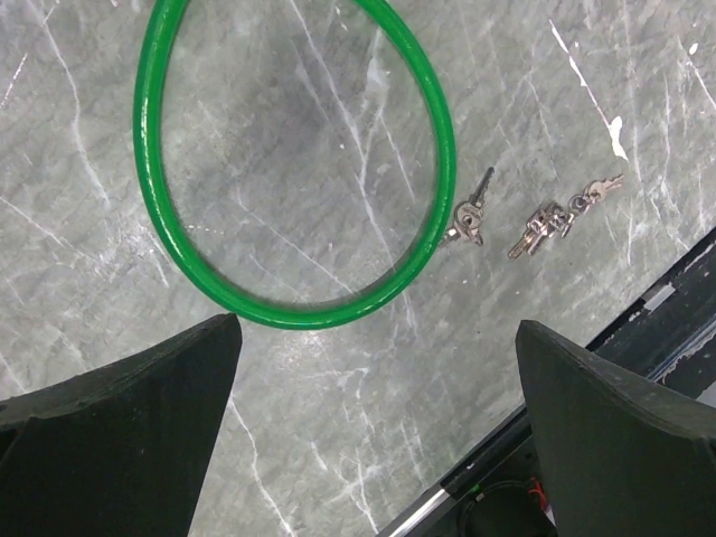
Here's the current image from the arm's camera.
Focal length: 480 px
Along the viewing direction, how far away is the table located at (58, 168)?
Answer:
about 27.3 cm
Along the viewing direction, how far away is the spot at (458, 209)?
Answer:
about 32.0 cm
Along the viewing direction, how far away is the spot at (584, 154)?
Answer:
about 33.1 cm
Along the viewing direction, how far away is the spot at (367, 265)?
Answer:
about 32.1 cm
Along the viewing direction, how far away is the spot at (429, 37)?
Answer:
about 29.1 cm
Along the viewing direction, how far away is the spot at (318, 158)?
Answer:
about 29.8 cm
